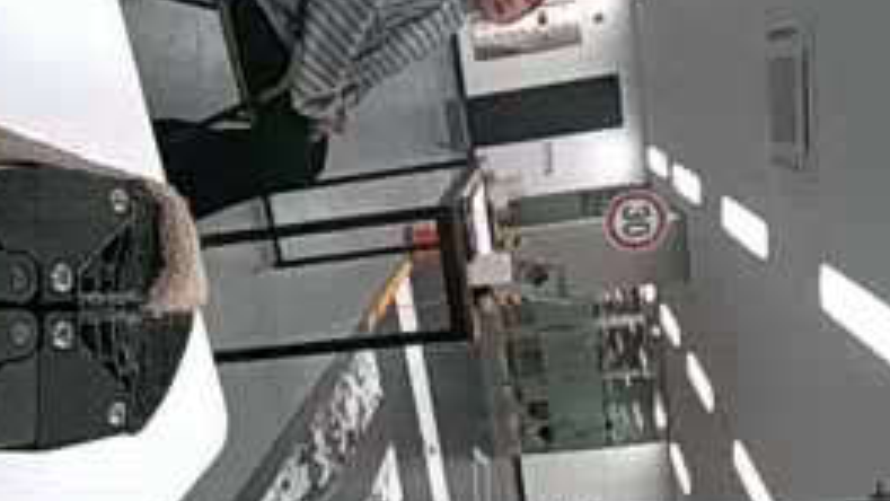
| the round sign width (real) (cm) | 48 |
